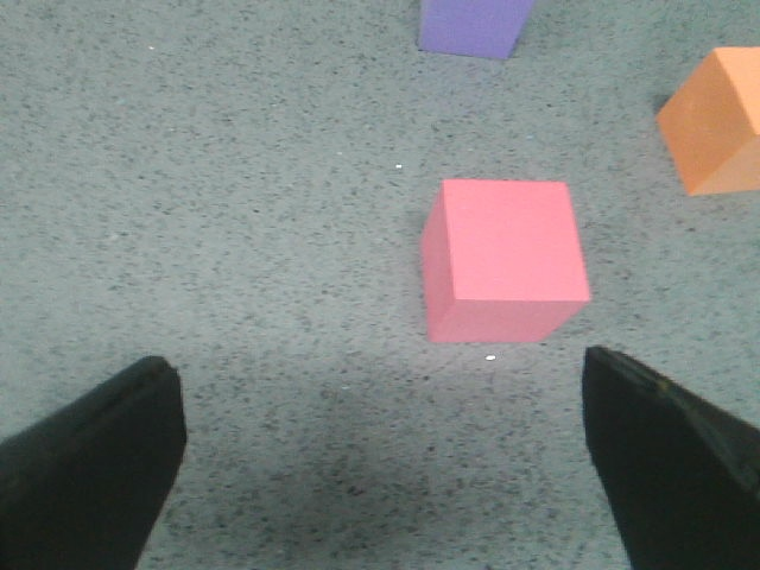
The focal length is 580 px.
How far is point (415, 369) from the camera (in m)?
0.289
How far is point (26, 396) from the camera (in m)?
0.263
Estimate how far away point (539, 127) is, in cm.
36.7
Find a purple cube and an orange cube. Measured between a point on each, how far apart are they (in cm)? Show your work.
Purple cube: at (474, 26), depth ~ 36.4 cm
Orange cube: at (719, 121), depth ~ 32.9 cm
Offset in the image plane ~ 14.7 cm
Depth offset = 36.4 - 32.9 = 3.5 cm
Straight-line distance = sqrt(offset in the image plane**2 + depth offset**2) = sqrt(14.7**2 + 3.5**2) = 15.1 cm
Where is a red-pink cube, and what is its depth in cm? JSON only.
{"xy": [504, 255], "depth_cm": 25.4}
